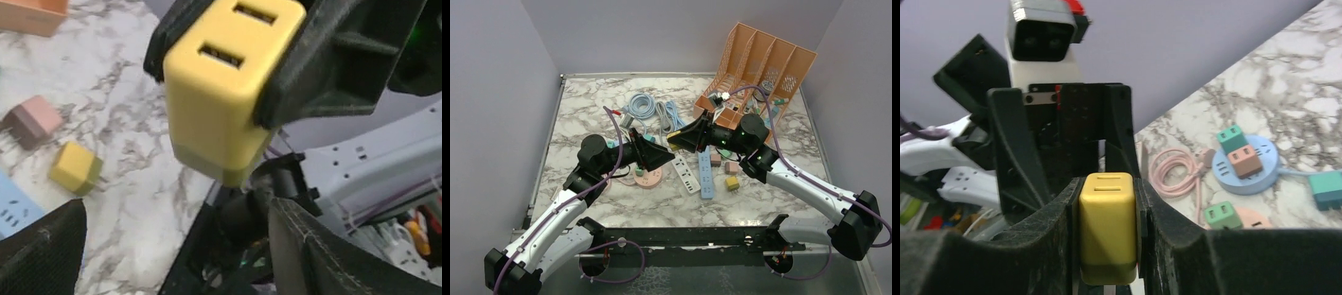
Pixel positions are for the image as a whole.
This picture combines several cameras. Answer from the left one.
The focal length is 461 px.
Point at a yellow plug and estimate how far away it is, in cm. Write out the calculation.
Pixel: (231, 82)
Opposite edges: (164, 63), (261, 91)
Apparent span = √((261 - 164)² + (91 - 63)²) = 101 px
Actual span ≈ 2.5 cm
Depth = focal length × actual span / apparent span = 461 × 2.5 / 101 = 11.4 cm
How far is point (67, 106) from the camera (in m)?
0.534
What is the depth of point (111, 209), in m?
0.506
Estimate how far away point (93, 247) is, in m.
0.466
